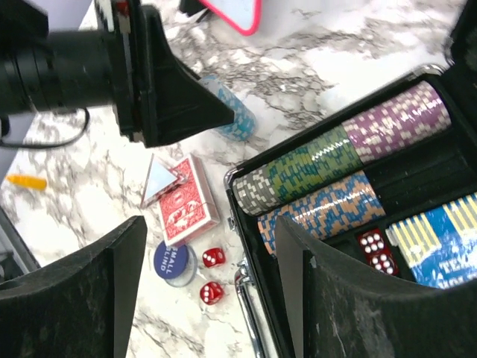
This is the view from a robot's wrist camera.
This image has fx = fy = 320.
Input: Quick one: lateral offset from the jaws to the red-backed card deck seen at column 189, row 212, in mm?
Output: left: 31
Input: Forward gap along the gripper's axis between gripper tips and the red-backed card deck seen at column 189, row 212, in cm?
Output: 11.7
